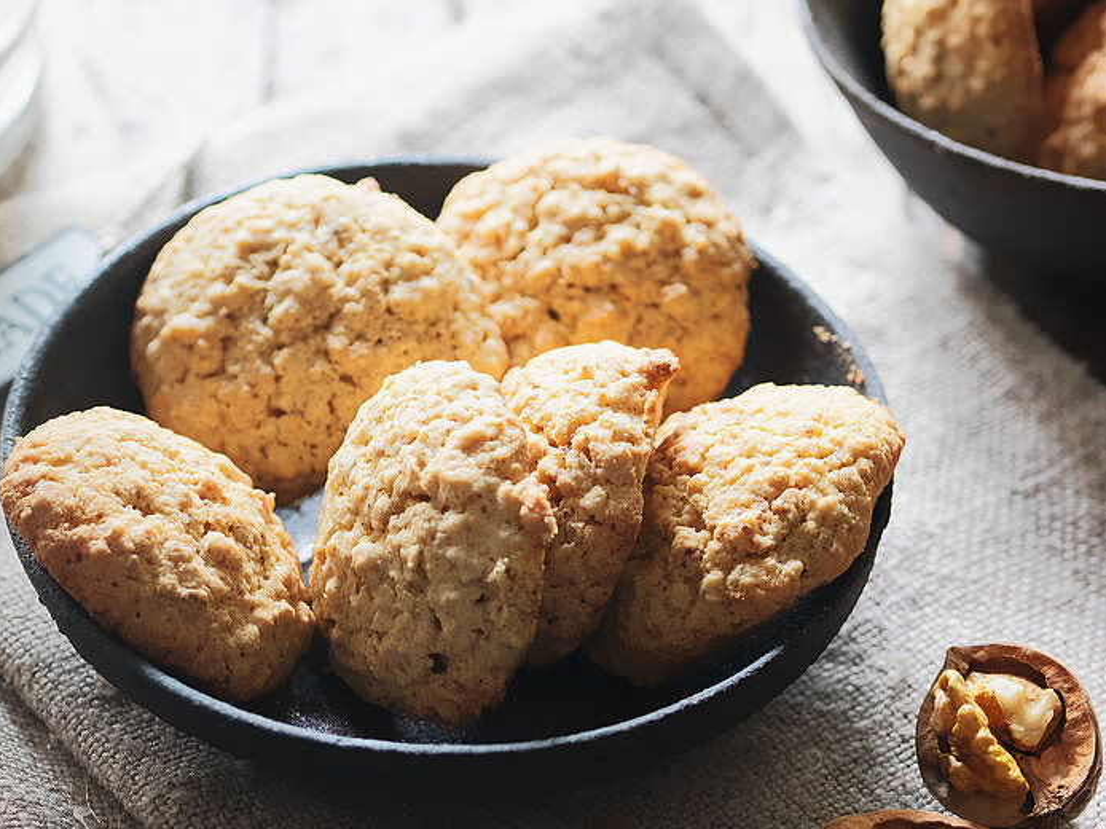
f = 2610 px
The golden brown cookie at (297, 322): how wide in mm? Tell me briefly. About 68 mm.
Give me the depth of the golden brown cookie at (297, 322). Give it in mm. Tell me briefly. Maybe 518 mm.
